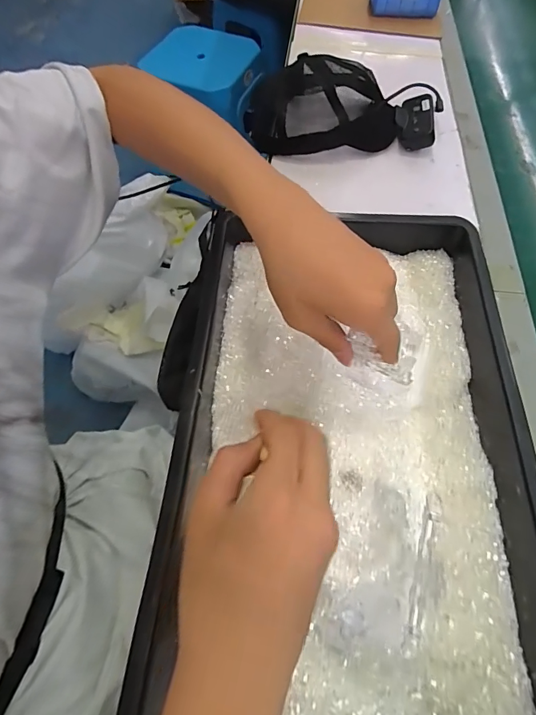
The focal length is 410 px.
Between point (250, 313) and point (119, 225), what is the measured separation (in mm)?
593

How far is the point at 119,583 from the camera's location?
0.453 m

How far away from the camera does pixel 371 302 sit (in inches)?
10.02

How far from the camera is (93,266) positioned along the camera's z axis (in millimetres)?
919

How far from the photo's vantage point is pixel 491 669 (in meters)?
0.333

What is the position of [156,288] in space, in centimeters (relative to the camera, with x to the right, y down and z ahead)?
(-25.2, -17.6, 95.9)

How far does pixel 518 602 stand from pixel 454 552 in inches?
1.98

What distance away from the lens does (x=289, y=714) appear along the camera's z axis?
1.103 ft

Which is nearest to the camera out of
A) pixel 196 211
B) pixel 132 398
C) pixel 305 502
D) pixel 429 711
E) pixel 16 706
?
pixel 305 502

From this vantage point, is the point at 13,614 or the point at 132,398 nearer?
the point at 13,614

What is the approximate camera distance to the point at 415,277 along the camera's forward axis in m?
0.425

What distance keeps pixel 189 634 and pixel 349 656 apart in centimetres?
16.1

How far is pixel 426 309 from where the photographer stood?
41.3cm

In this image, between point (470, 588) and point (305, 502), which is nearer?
point (305, 502)

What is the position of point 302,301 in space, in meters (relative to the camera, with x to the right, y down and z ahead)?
(0.024, -0.042, 0.271)

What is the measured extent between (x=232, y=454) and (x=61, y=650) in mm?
262

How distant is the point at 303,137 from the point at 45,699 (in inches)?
23.77

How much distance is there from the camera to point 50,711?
40.7cm

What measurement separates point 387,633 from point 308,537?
0.566 feet

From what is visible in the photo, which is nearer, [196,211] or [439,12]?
[439,12]

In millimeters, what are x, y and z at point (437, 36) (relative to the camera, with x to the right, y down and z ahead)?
(340, -646, 650)

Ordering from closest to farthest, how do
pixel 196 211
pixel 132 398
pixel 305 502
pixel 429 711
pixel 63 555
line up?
1. pixel 305 502
2. pixel 429 711
3. pixel 63 555
4. pixel 132 398
5. pixel 196 211

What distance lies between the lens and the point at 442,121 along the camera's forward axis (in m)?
0.549
